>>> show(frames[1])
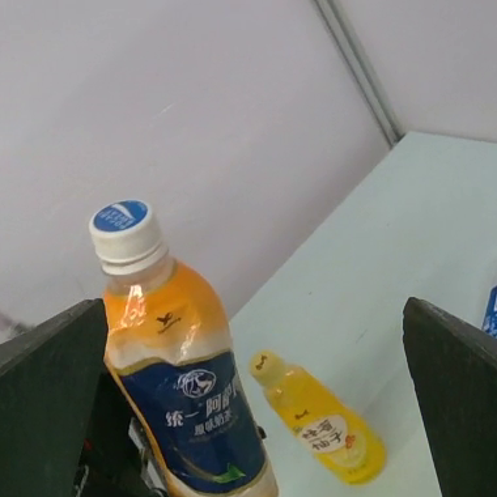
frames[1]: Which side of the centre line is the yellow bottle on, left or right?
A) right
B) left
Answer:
A
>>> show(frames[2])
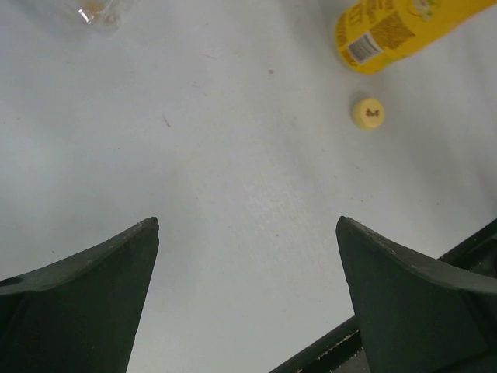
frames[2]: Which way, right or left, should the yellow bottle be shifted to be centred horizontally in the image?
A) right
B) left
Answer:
B
